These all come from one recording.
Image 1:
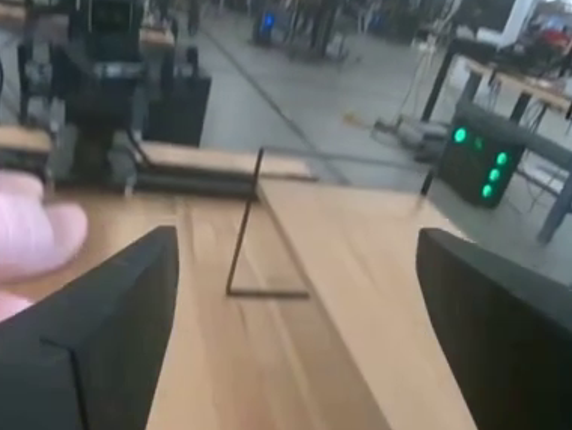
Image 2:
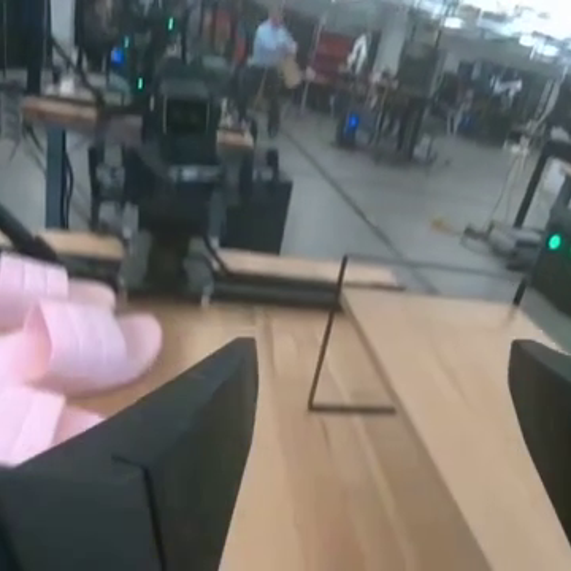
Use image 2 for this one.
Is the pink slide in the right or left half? left
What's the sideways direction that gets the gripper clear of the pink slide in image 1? right
